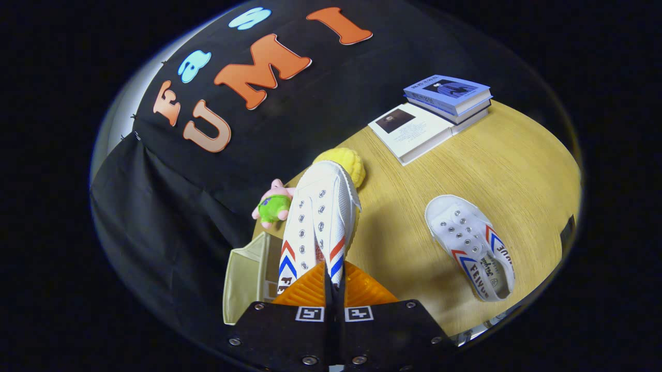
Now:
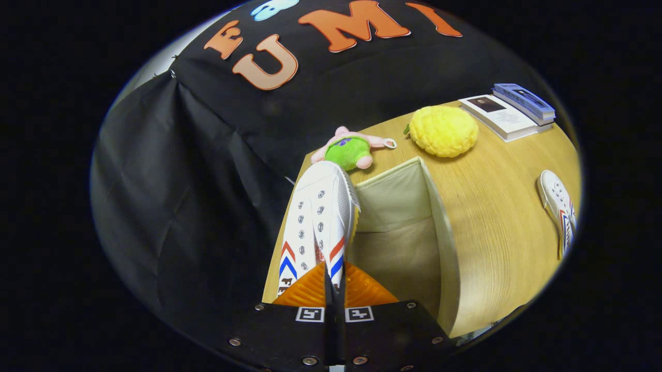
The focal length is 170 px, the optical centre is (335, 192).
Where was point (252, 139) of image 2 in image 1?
[218, 194]
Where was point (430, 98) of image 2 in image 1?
[347, 127]
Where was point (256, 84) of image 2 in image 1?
[206, 148]
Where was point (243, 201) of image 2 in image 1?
[224, 246]
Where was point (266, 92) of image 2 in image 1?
[216, 154]
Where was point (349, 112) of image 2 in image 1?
[283, 161]
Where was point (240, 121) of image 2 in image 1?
[205, 179]
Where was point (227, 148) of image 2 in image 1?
[201, 203]
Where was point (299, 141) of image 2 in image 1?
[257, 189]
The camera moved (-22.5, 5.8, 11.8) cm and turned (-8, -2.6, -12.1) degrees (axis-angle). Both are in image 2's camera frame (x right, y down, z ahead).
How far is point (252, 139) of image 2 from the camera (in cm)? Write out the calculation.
Match in image 1: (218, 194)
Lens distortion: too large to triangulate
Depth by eye: about 80.9 cm
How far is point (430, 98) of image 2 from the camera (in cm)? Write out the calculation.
Match in image 1: (347, 127)
Lens distortion: too large to triangulate
Depth by eye: about 50.2 cm
